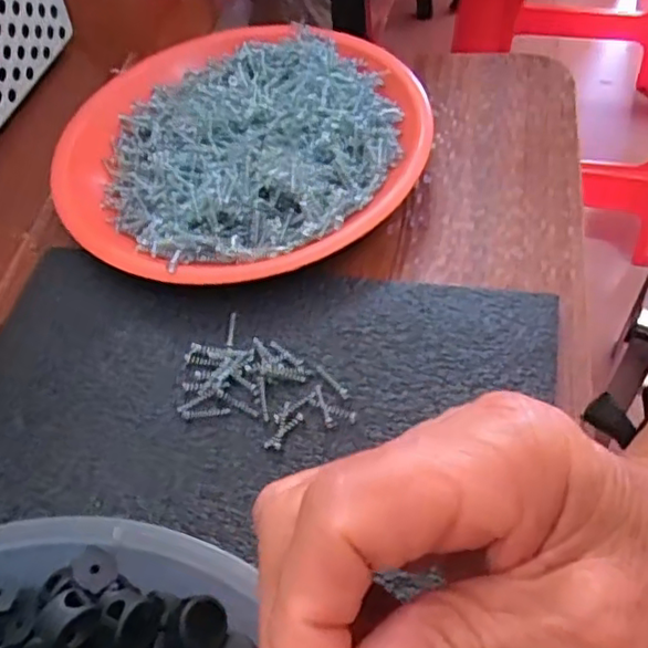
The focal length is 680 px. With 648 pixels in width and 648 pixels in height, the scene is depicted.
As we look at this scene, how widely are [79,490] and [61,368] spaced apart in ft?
0.203

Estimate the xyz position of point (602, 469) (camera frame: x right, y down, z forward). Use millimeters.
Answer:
(57, 30, 140)

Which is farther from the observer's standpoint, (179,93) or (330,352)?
(179,93)

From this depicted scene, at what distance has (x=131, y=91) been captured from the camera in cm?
40.2

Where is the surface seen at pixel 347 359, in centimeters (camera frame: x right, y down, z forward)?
(1.0, 1.5, 29.0)

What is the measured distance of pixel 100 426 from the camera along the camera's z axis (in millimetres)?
287

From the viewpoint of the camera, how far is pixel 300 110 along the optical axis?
1.176 feet

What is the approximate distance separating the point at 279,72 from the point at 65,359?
0.638 feet

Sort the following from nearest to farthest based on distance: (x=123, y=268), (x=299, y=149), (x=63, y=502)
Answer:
1. (x=63, y=502)
2. (x=123, y=268)
3. (x=299, y=149)

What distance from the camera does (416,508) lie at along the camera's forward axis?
0.436 feet

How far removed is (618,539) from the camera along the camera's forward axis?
0.449 ft

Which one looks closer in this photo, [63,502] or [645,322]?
[63,502]

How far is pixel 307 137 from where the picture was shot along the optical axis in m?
0.352

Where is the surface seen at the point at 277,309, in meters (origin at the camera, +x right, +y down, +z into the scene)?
(-0.022, -0.007, 0.312)

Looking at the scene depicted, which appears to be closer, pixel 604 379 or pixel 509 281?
pixel 509 281

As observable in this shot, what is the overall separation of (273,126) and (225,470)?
0.182 meters

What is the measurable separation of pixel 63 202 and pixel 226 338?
4.56 inches

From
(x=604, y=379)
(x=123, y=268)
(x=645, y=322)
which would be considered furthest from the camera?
(x=604, y=379)

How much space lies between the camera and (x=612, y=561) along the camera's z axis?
135 millimetres

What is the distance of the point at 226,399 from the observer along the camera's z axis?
28.4 cm

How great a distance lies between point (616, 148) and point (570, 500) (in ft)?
3.733

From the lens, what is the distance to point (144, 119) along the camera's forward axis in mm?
384

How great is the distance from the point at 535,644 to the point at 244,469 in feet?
0.506
